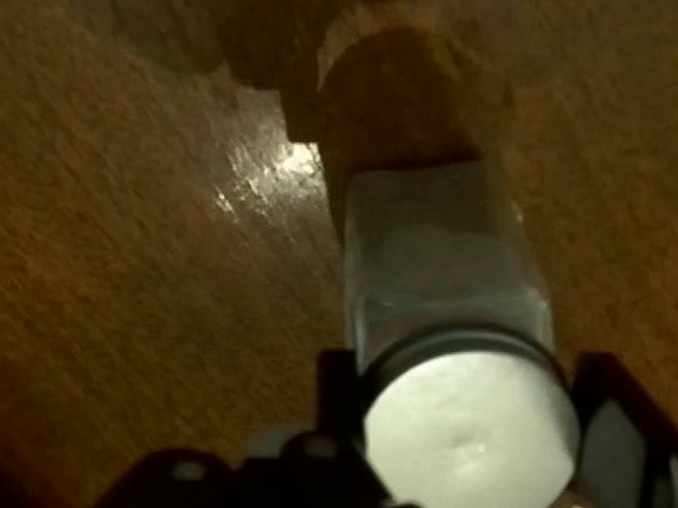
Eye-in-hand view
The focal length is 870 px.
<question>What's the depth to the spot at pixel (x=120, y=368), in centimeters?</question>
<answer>about 27.2cm</answer>
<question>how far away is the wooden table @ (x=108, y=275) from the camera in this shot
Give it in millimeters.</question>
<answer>about 259mm</answer>
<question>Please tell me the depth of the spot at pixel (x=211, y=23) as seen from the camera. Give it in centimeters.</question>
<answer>about 23.1cm</answer>
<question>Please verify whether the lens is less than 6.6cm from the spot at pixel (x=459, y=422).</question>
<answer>nope</answer>
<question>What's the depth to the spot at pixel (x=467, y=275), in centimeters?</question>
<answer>about 18.3cm</answer>
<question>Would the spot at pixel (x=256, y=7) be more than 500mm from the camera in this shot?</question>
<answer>nope</answer>
